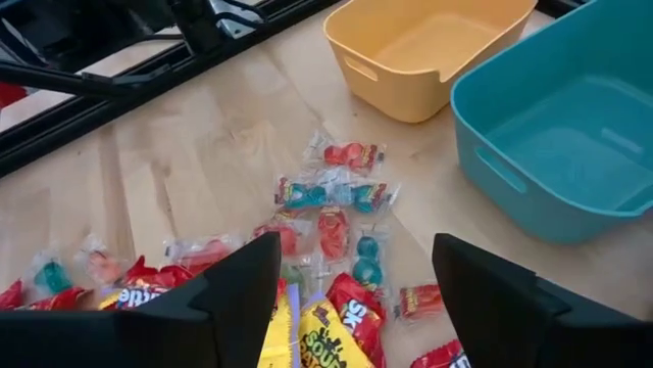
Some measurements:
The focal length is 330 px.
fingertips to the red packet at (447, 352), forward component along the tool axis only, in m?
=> 0.073
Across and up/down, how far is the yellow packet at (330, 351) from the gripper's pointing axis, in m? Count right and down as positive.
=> (-0.008, 0.130)
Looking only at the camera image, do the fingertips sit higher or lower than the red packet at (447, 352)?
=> Higher.
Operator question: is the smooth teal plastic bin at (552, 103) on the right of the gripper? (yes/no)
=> Yes.
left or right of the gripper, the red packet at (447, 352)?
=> right
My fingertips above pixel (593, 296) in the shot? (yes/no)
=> Yes.
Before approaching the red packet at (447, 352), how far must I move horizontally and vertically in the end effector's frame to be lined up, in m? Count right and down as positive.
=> (0.071, 0.127)
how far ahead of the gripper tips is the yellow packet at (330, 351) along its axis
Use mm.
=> 77
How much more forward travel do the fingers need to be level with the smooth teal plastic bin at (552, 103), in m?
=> 0.233
